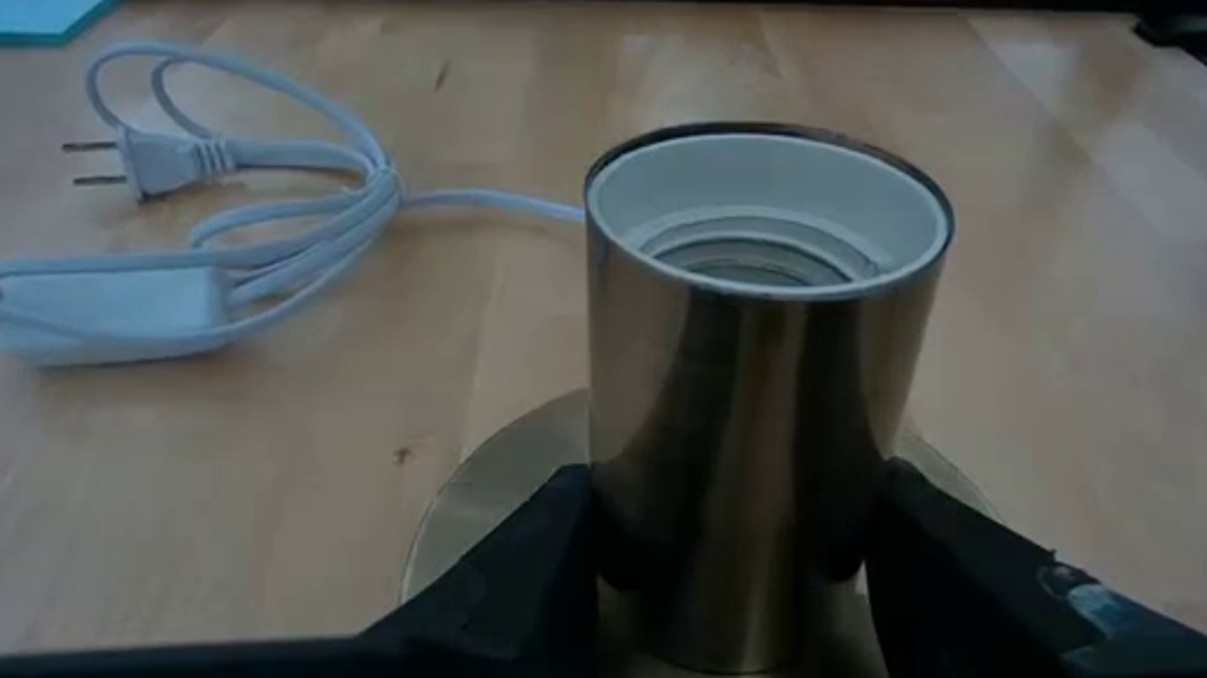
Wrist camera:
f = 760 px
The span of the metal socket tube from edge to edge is 34 mm.
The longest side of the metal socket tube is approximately 68 mm.
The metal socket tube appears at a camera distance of 91 mm.
